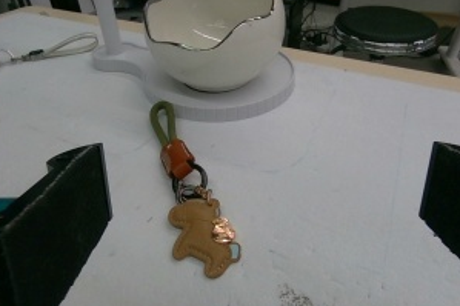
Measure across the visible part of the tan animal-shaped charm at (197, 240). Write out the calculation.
Actual size: about 4.0 cm
Endpoints: (172, 253), (230, 224)
Size in pixels = sqrt((230 - 172)^2 + (253 - 224)^2) = 65 px
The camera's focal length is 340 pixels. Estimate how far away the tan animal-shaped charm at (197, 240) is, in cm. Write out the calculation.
Distance = focal length * actual size / size in pixels = 340 * 4.0 / 65 = 20.9 cm
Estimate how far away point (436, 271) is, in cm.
19.3
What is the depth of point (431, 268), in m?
0.195
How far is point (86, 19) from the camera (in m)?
0.577
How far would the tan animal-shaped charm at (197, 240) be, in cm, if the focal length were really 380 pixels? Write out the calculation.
Distance = focal length * actual size / size in pixels = 380 * 4.0 / 65 = 23.4 cm
